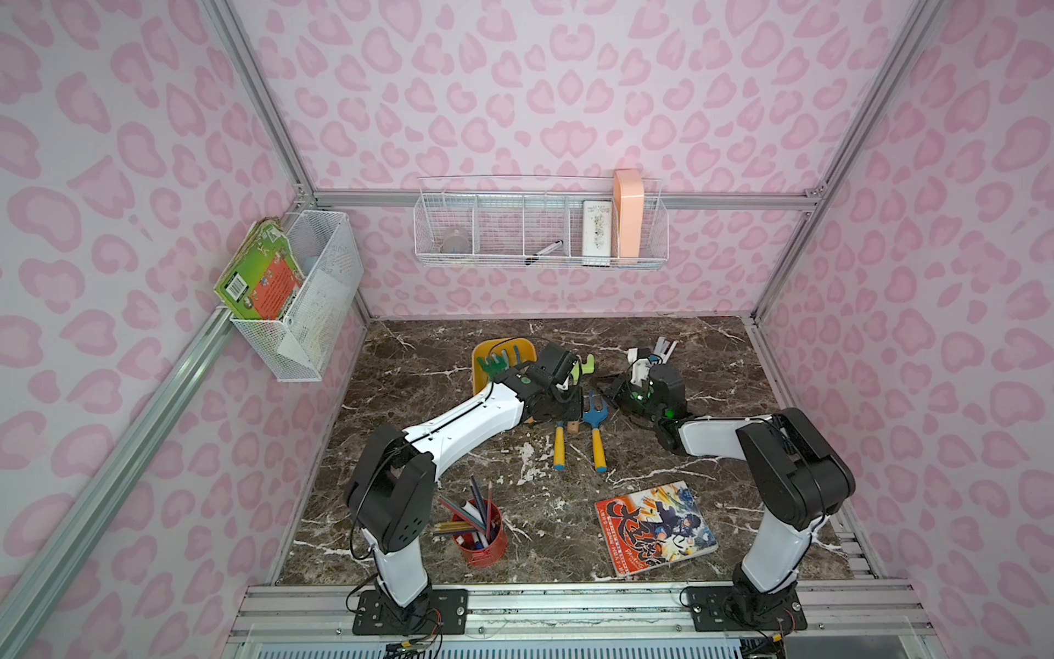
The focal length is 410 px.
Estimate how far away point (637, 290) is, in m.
1.21
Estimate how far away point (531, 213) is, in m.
0.98
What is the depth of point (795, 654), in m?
0.72
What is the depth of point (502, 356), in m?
1.11
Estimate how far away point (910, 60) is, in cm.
74.7
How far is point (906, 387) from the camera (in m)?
0.79
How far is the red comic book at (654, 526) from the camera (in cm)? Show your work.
Real size ≈ 22.0 cm
Edge pixels: (604, 540), (704, 511)
Size in pixels = sqrt((704 - 604)^2 + (540 - 511)^2) = 104 px
Distance = focal length * real size / size in pixels = 410 * 22.0 / 104 = 86.7 cm
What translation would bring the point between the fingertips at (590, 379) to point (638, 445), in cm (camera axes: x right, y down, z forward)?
11.6, 15.7, 2.9
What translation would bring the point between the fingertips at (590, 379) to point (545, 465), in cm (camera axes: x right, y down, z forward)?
-10.3, 19.7, -0.3
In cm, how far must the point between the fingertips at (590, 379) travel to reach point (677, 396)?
23.0
